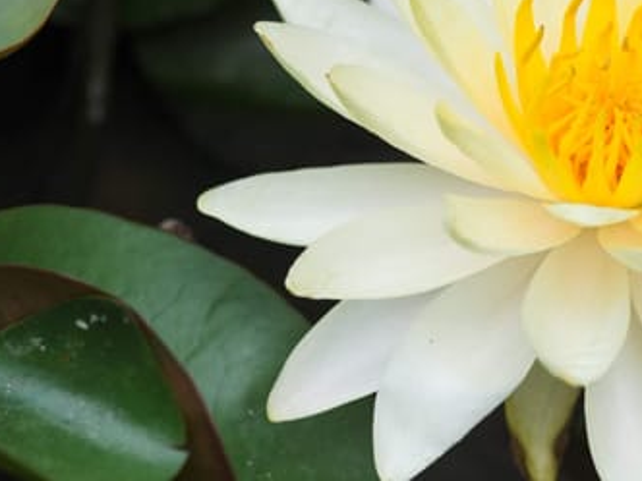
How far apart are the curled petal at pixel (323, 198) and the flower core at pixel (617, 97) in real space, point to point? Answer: roughly 4.8 centimeters
